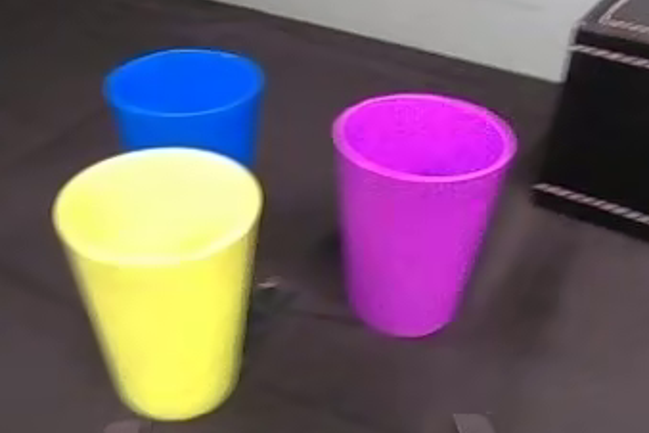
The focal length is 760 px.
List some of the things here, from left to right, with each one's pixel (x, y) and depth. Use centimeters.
- yellow cup: [159, 244]; 27.7 cm
- blue cup: [209, 100]; 35.2 cm
- purple cup: [425, 182]; 25.1 cm

